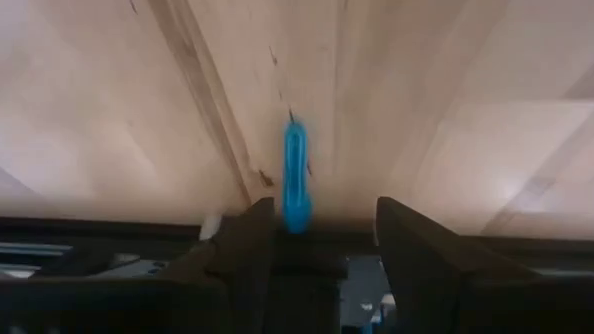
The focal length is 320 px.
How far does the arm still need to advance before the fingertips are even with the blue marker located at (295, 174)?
In the gripper's forward direction, the gap from the tips to the blue marker located at (295, 174) measures 4.5cm.
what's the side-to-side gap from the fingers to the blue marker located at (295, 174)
With respect to the gripper tips, the lateral displacement of the blue marker located at (295, 174) is 1.2cm left.
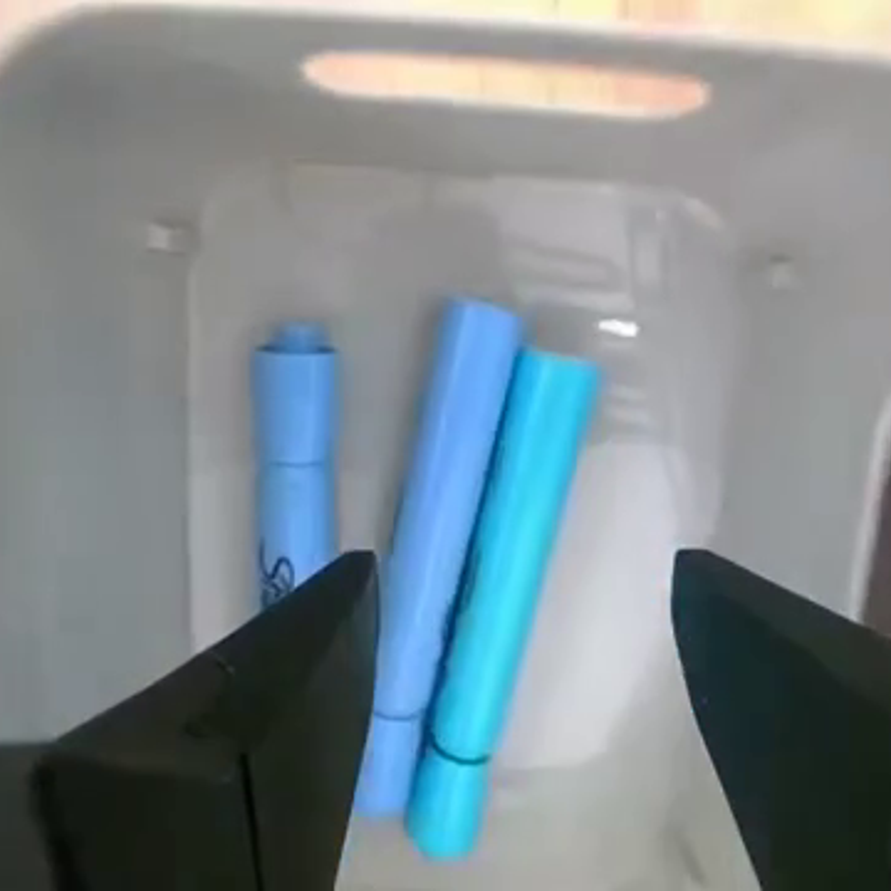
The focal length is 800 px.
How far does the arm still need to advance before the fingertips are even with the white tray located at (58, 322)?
In the gripper's forward direction, the gap from the tips to the white tray located at (58, 322) measures 2.3cm.
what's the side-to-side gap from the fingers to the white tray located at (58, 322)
With respect to the gripper tips, the lateral displacement of the white tray located at (58, 322) is 7.1cm left.
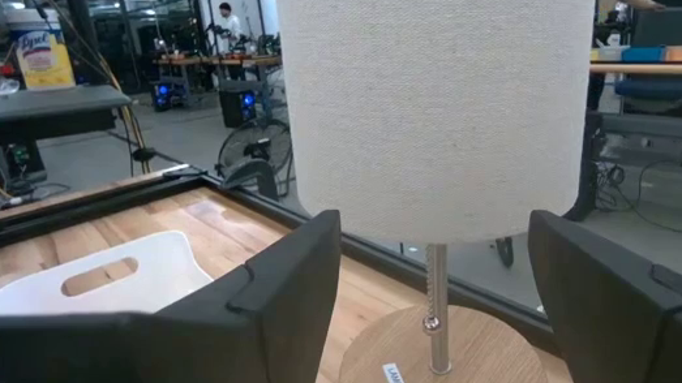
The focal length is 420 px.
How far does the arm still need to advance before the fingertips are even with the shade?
In the gripper's forward direction, the gap from the tips to the shade measures 8.3cm.
